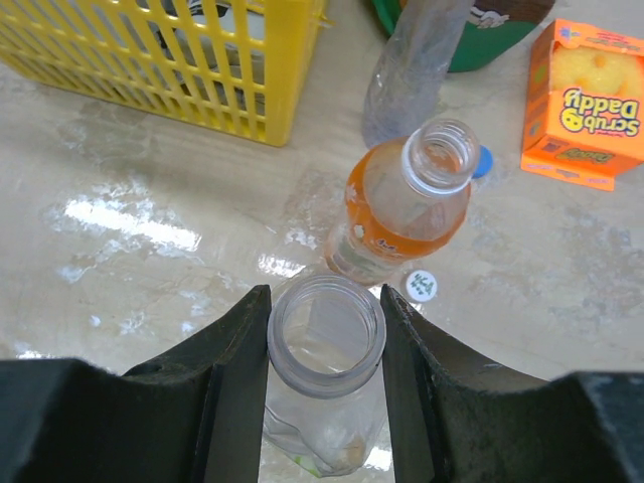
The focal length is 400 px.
**Question:** What's the range from the camera to the spot at pixel (216,128)? I need it in centimeters. A rough figure will do. Say it as you would aloud.
**Answer:** thirty-six centimetres

**Question:** The spot at pixel (158,291) from the spot at pixel (179,256), distance? I need it in centimeters. A rough figure will do. Say it as you would aloud.
**Answer:** four centimetres

**Question:** what is distance of the spot at pixel (519,252) to the camera
I need it in centimeters. A rough figure will do. Say it as you would aloud.
**Answer:** thirty-eight centimetres

**Question:** How far does the camera sit from the spot at pixel (179,256)? I need it in centimeters. A rough figure will do. Say it as you would aloud.
**Answer:** thirty-five centimetres

**Question:** What's the distance from my viewpoint to the spot at pixel (489,37)? I need it in centimeters. A rough figure will do. Say it as you would aloud.
**Answer:** thirty-six centimetres

**Question:** Estimate the real-world distance between the spot at pixel (597,299) and the spot at pixel (519,252). I need it in centimeters. A rough figure will do. Say it as you would aloud.
**Answer:** nine centimetres

**Question:** depth of the spot at pixel (158,291)
I need it in centimeters. A rough figure will do. Say it as you would aloud.
**Answer:** thirty-four centimetres

